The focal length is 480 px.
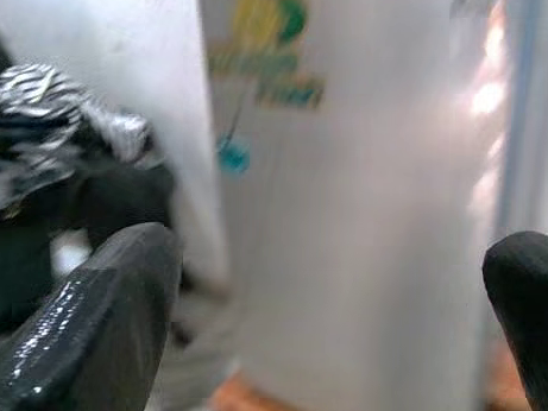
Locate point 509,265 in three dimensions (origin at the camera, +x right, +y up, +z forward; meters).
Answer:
(0.046, -0.012, 0.090)

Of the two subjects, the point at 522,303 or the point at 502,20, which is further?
the point at 502,20

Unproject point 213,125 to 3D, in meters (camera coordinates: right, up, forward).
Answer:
(-0.091, 0.121, 0.738)

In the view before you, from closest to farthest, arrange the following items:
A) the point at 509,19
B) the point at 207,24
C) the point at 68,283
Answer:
the point at 68,283
the point at 509,19
the point at 207,24

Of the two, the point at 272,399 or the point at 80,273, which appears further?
the point at 272,399

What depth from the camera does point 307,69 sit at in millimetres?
605

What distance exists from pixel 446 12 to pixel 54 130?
1096 mm

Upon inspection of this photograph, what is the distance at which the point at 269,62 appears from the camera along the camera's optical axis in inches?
24.95

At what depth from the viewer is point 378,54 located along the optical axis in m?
0.55

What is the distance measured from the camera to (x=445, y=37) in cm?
50.2

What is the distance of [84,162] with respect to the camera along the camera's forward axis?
1173 millimetres

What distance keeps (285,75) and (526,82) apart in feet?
0.93

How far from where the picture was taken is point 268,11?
1.992 ft

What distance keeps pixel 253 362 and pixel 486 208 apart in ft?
1.77

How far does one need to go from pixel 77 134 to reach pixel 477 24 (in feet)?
3.59

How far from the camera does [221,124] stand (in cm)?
72.6

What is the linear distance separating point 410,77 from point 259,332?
1.721 ft

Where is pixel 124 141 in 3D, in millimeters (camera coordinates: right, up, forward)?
(-423, 179, 1389)

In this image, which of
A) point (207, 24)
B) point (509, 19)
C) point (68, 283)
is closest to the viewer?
point (68, 283)

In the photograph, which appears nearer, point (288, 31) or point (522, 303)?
point (522, 303)

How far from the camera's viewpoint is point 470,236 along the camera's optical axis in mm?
567

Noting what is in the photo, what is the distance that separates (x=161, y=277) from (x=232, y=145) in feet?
2.13

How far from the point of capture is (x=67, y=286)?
0.234 feet
